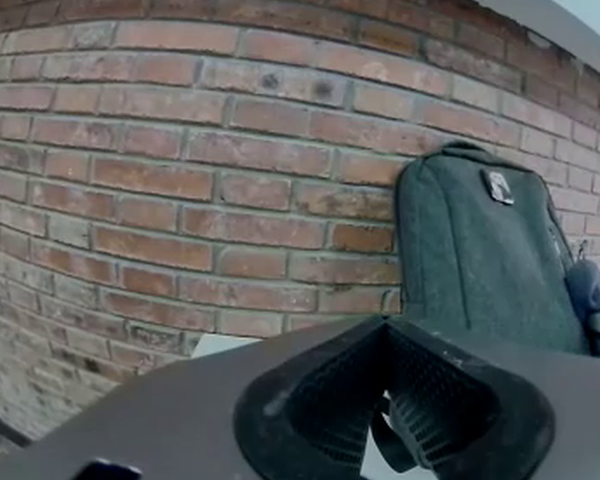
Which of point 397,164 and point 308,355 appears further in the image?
point 397,164

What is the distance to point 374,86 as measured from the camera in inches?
14.28

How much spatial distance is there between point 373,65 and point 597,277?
45.7cm

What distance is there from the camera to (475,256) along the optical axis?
242mm

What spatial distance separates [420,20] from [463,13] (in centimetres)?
10.2

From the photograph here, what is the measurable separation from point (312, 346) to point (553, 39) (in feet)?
2.172

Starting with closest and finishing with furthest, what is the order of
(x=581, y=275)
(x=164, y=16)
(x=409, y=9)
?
(x=581, y=275)
(x=409, y=9)
(x=164, y=16)

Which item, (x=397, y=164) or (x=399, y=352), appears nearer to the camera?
(x=399, y=352)

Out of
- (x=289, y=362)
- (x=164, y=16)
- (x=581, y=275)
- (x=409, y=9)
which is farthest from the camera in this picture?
(x=164, y=16)

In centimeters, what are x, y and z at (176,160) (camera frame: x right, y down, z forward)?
(-20.1, -11.8, 40.8)

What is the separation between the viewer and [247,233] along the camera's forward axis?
0.436 meters

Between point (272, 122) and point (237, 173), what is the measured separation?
0.095 m

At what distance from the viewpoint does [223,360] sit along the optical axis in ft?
0.291

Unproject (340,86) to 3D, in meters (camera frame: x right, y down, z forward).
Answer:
(0.053, -0.243, 0.366)

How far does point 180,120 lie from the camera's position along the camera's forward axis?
0.391m

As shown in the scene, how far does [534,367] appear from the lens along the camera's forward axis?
56mm

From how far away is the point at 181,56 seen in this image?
1.190 feet

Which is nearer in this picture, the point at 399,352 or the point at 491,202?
the point at 399,352

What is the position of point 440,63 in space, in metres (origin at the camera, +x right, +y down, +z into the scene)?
(0.232, -0.308, 0.342)

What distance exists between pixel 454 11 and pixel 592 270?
498 mm

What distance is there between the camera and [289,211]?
1.391ft

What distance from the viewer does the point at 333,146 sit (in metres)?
0.394

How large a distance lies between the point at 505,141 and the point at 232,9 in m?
0.555
